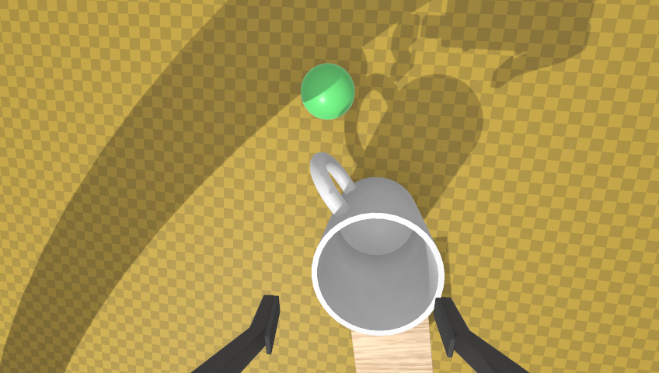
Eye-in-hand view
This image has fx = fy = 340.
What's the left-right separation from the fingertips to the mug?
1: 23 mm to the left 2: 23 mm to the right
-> 2: 23 mm to the right
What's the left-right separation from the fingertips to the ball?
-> 16 mm to the left
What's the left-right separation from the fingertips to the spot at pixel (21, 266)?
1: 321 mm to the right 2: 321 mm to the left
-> 2: 321 mm to the left
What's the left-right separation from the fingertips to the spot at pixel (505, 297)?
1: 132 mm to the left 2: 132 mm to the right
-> 2: 132 mm to the right
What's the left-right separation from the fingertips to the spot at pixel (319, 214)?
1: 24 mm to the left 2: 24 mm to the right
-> 1: 24 mm to the left
